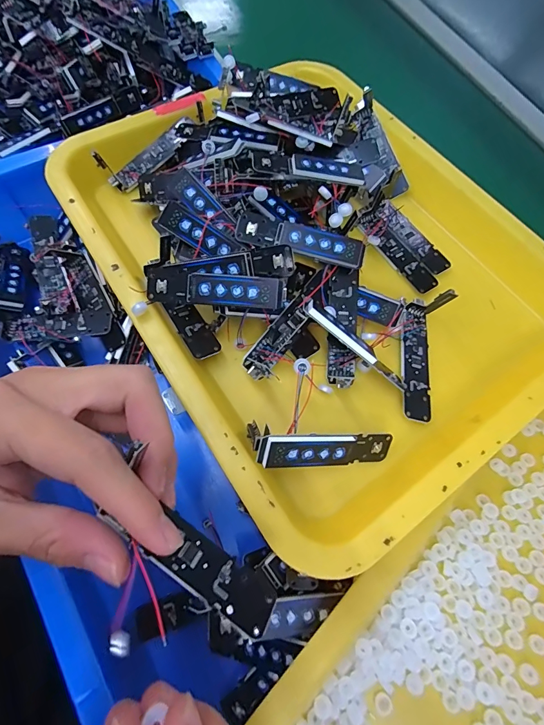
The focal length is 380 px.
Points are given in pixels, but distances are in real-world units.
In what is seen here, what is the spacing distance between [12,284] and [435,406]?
318 mm

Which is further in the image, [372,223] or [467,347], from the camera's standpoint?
[372,223]

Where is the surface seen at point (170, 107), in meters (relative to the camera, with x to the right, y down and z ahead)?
(-0.080, -0.202, 0.281)

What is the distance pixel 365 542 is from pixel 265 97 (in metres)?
0.309

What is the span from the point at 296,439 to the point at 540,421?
0.644ft

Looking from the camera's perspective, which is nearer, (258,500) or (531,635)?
(258,500)

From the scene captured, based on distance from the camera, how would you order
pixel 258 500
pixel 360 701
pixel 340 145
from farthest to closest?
pixel 340 145 → pixel 360 701 → pixel 258 500

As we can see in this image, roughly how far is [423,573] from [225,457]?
5.62 inches

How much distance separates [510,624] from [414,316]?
183 mm

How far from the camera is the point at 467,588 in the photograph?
23.2 centimetres

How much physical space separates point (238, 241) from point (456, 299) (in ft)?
0.530

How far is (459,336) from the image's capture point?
26.0 centimetres

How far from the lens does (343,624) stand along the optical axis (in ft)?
0.694

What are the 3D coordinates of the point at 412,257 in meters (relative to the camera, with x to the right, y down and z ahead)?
(0.105, -0.079, 0.275)

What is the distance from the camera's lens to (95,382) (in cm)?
15.7

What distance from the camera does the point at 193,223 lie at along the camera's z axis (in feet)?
0.721

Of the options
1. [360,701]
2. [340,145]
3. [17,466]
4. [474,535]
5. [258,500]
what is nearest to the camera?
[17,466]

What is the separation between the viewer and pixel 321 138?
0.264m

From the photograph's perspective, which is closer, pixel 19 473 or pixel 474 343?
pixel 19 473

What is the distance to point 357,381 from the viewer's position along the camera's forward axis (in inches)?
9.37

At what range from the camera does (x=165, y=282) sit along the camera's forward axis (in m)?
0.215

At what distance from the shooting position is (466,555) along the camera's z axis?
23.7cm

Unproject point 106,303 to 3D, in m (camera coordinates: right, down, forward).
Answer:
(-0.123, -0.045, 0.276)
